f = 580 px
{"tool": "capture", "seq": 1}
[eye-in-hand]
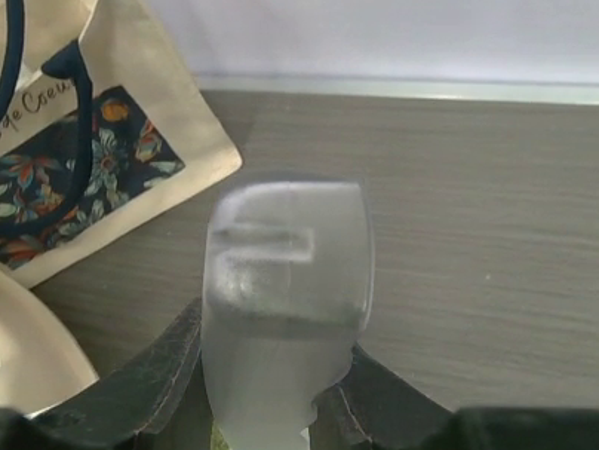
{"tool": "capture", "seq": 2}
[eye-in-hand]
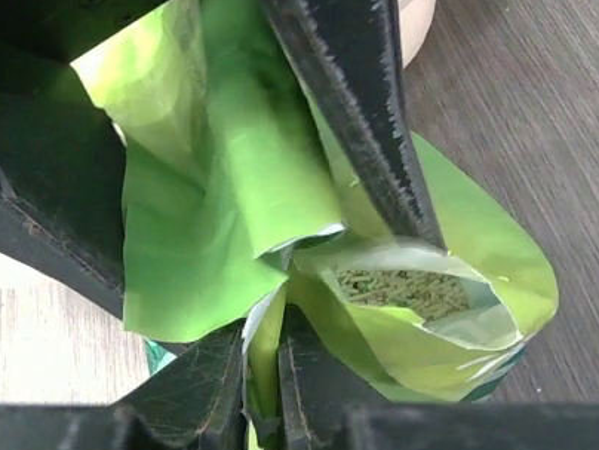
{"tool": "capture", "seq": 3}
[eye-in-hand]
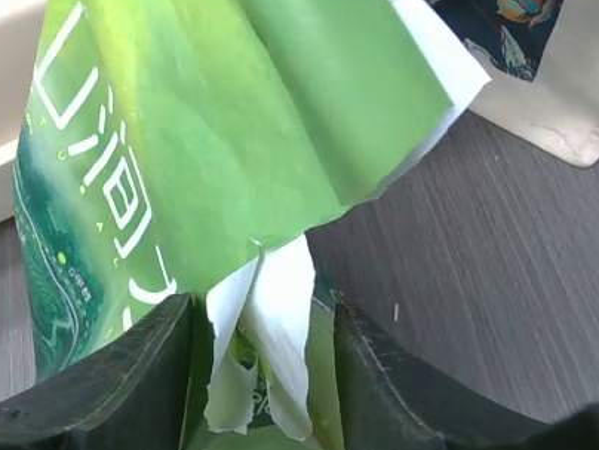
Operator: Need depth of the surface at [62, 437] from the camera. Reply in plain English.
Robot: It's about 0.058 m away.
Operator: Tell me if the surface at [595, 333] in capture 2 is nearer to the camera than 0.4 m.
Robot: yes
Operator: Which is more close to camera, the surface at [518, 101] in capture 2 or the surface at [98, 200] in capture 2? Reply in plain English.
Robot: Closer: the surface at [98, 200] in capture 2
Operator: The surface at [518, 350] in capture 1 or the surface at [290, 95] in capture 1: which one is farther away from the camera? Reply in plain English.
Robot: The surface at [290, 95] in capture 1, it's more distant.
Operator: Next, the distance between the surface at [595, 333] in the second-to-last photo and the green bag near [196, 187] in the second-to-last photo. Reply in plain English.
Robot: approx 0.218 m
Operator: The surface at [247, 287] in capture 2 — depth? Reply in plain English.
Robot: Estimated at 0.108 m.
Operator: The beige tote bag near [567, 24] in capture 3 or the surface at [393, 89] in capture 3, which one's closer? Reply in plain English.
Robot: Closer: the surface at [393, 89] in capture 3
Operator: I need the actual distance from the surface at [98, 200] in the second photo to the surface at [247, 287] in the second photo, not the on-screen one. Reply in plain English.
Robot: Close to 0.037 m.
